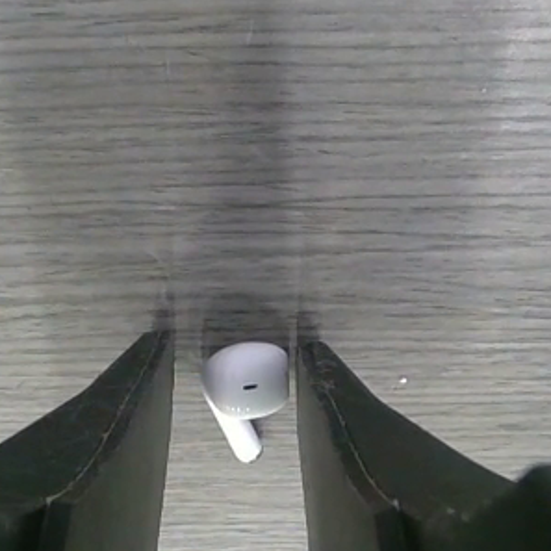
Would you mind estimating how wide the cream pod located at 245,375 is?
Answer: 1.6 cm
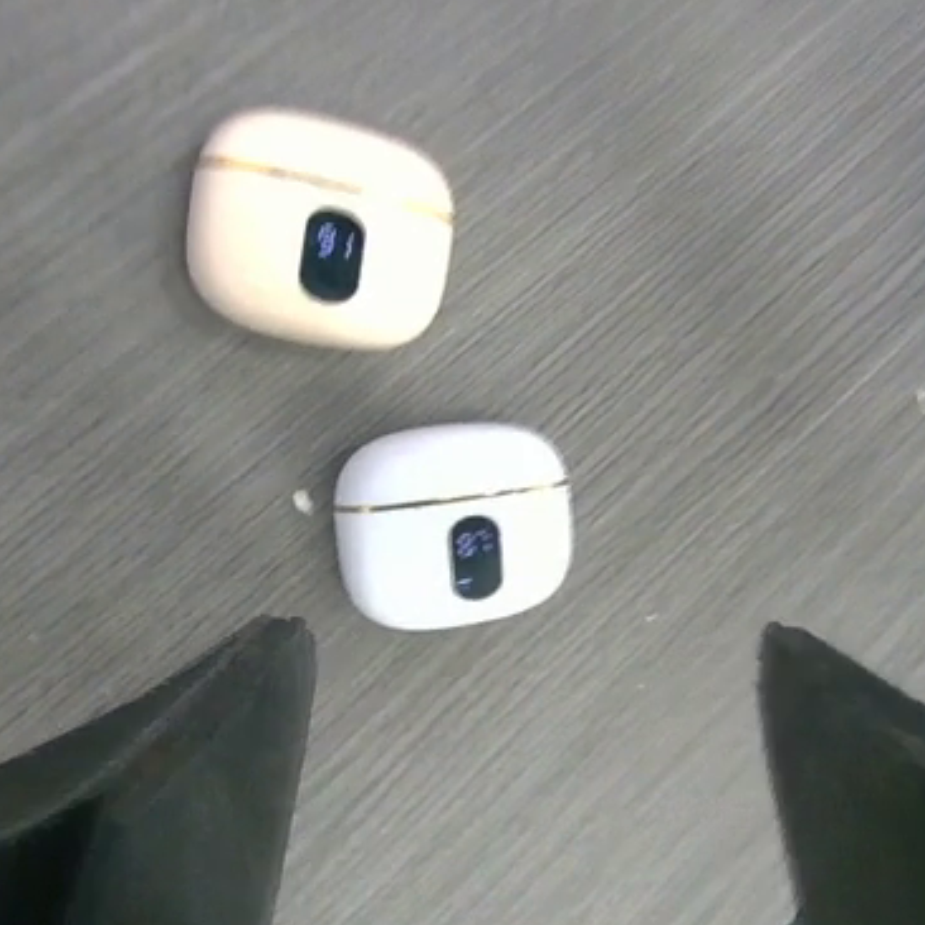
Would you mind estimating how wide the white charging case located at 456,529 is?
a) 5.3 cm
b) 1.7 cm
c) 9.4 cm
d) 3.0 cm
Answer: a) 5.3 cm
